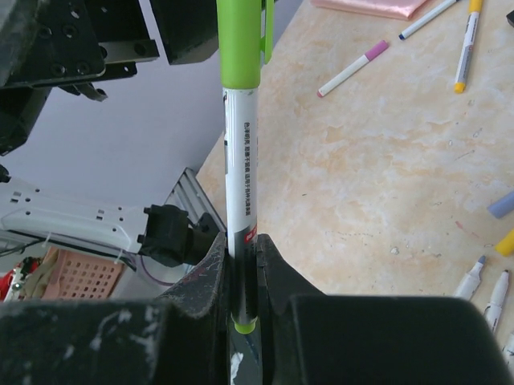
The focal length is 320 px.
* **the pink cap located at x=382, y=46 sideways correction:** Right 185 mm
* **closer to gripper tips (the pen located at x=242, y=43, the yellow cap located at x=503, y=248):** The pen
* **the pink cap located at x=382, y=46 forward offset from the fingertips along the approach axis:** 369 mm
